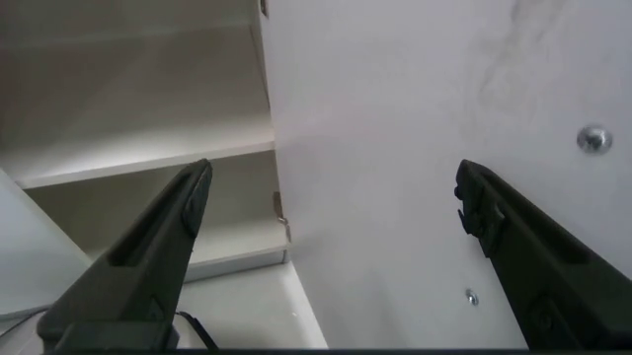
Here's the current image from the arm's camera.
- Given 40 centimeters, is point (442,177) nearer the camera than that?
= yes
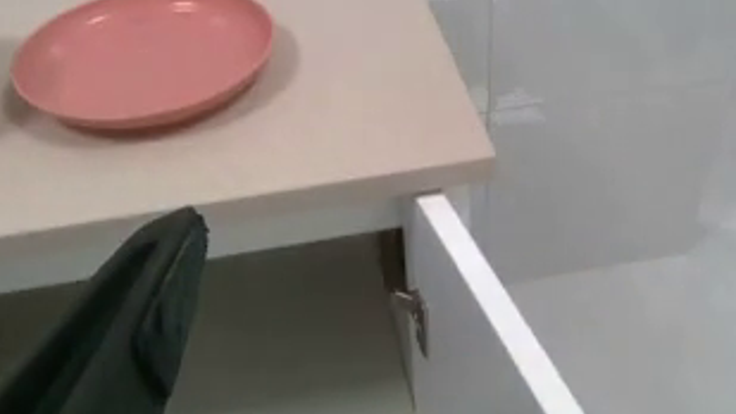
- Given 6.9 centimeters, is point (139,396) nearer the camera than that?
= no
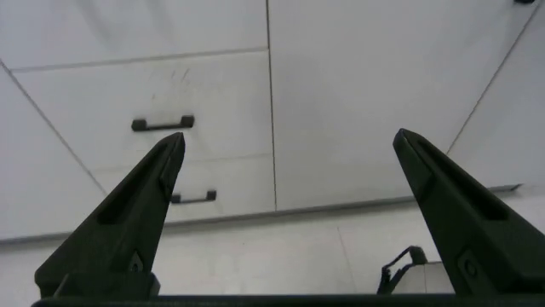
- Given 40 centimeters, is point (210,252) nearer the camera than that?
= no
